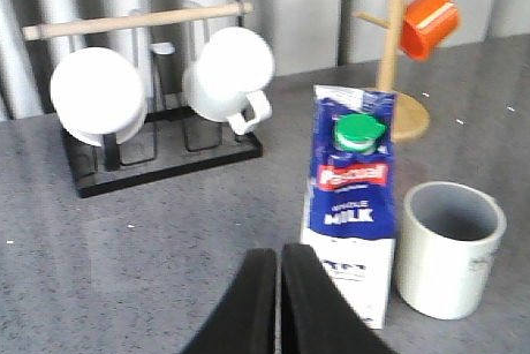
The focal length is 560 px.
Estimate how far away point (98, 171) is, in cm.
65.7
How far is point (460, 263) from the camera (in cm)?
47.4
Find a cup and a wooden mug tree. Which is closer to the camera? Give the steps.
Cup: at (454, 225), depth ≈ 53.6 cm
Wooden mug tree: at (410, 113), depth ≈ 79.1 cm
Compare the depths: 53.6 < 79.1
Closer: cup
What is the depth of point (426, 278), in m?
0.494
